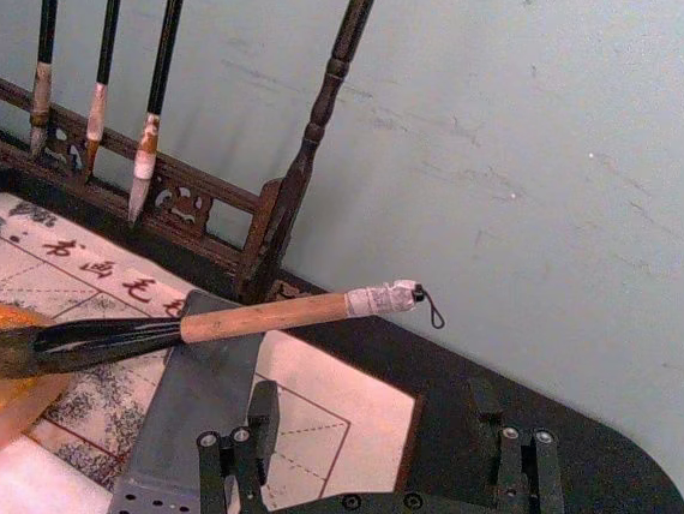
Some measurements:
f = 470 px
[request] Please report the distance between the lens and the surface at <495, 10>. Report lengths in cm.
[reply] 33.3 centimetres
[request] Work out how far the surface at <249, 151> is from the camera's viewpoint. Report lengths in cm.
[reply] 43.4 centimetres
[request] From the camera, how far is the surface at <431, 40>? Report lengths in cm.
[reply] 35.3 centimetres
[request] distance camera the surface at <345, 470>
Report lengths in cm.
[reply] 28.6 centimetres
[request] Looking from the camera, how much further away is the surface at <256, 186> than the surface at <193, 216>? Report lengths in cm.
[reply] 11.0 centimetres
